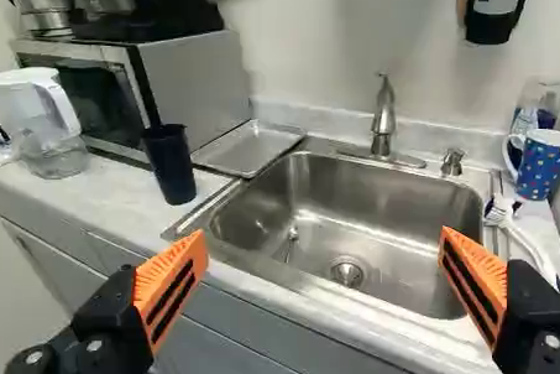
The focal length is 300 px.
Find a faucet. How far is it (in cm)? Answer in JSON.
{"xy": [383, 118], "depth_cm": 75.5}
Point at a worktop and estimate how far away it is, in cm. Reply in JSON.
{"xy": [116, 201], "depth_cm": 67.7}
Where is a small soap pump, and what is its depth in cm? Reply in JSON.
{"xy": [454, 162], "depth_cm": 74.0}
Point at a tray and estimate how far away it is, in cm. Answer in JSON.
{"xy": [246, 146], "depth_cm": 89.8}
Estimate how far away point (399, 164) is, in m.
0.79
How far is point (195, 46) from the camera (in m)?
0.76
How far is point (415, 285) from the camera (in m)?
0.70
